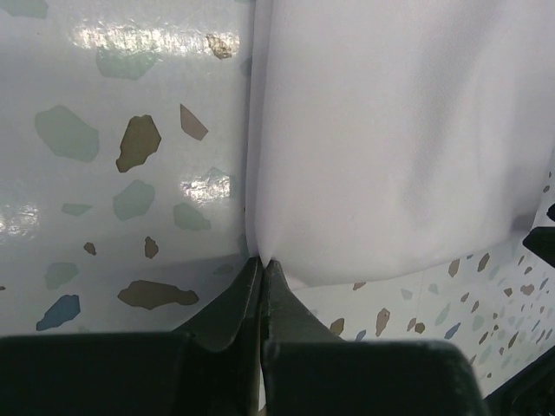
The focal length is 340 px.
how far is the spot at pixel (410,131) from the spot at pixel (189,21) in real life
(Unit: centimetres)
It's about 11.6 cm.

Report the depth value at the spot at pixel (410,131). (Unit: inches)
Looks like 6.8 in.

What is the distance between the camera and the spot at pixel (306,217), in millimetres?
About 156 mm from the camera.

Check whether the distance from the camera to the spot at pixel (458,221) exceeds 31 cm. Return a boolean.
false

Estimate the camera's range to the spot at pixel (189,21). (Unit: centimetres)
That's 11.0 cm.

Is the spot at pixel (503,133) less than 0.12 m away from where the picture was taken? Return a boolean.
false

